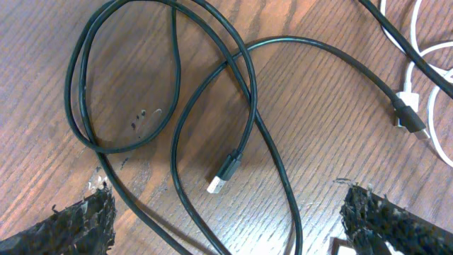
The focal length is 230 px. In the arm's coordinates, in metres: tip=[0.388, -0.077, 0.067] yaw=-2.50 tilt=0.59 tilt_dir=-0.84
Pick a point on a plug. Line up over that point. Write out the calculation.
Plug: at (231, 163)
Going straight down, the gripper lands at: (230, 190)
Gap right in the image ≈ 0.001 m
Gap up in the image ≈ 0.019 m
Image right, in the arm's axes = (cos(yaw), sin(yaw)) = (cos(-2.50), sin(-2.50)) = (-0.801, -0.598)
Image up, in the arm's axes = (-sin(yaw), cos(yaw)) = (0.598, -0.801)
Move = gap right × image right + gap up × image up = 0.001 × (-0.801, -0.598) + 0.019 × (0.598, -0.801) = (0.011, -0.016) m
New position = tip + move = (0.388, -0.077) + (0.011, -0.016) = (0.399, -0.093) m
Distance to move = √(0.011² + (-0.016)²) = 0.019 m
Already lined up (within 0.02 m)? 0.019 < 0.02, so yes
